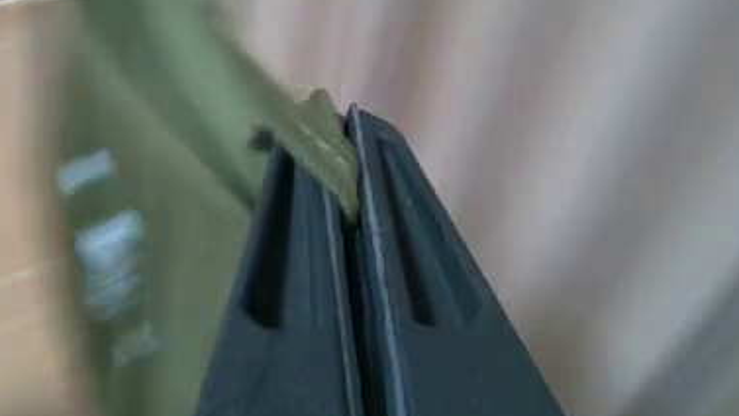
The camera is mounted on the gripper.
Does pixel (708, 46) or pixel (2, 152) sit farther from the camera? Use a full sentence. Answer: Between pixel (2, 152) and pixel (708, 46), the one that lies farther from the camera is pixel (2, 152).
What's the distance to pixel (716, 0) from the camera position? Use a full sentence. Answer: The distance between the lens and pixel (716, 0) is 686 mm.
What is the distance between the camera and pixel (438, 169)? Use a full sentence. Answer: The camera sees pixel (438, 169) at a depth of 1013 mm.
Depth to pixel (469, 110), please. Use a full sentence. Answer: The distance from the camera to pixel (469, 110) is 935 mm.
Where along the depth axis is pixel (573, 42), counting from the camera? Use a full sentence. Answer: In this image, the depth of pixel (573, 42) is roughly 781 mm.
I need the actual distance from pixel (447, 42) to pixel (469, 110), not the on-screen one. Use a full sentence. Answer: The Euclidean distance from pixel (447, 42) to pixel (469, 110) measures 105 mm.
